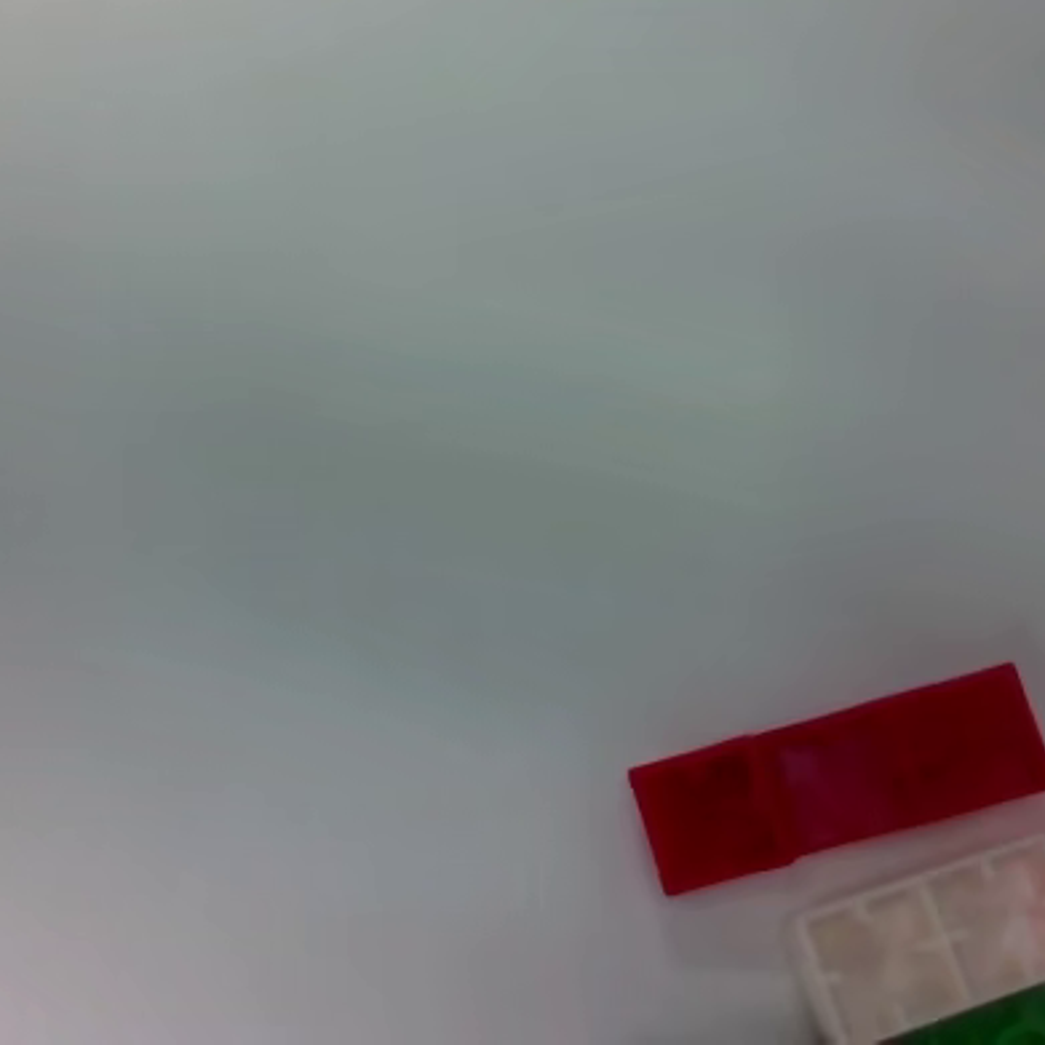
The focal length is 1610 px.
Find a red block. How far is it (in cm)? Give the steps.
Location: (845, 771)
Endpoints: (644, 835), (1038, 723)
Span in the image = √((1038 − 644)² + (835 − 723)²) = 410 px
Physical span ≈ 5.0 cm
Depth = focal length × physical span ÷ span in the image = 1610 × 5.0 ÷ 410 = 19.6 cm
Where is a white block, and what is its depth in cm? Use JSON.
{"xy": [944, 950], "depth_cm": 19.2}
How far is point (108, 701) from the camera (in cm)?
20.8
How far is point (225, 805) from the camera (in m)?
0.204
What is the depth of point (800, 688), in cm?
20.7
